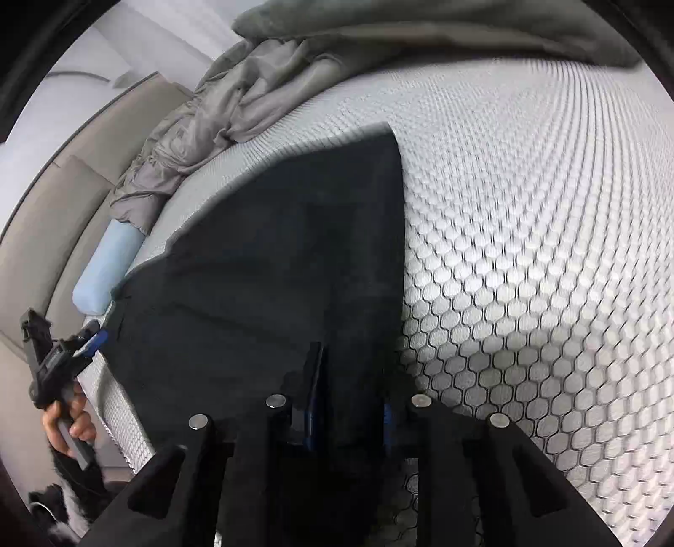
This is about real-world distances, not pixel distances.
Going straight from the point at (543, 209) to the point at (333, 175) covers 0.166 m.
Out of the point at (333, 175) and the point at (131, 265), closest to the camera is the point at (333, 175).
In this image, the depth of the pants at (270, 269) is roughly 0.182 m.
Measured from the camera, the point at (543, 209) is 0.113 m away.
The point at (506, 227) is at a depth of 0.120 m.
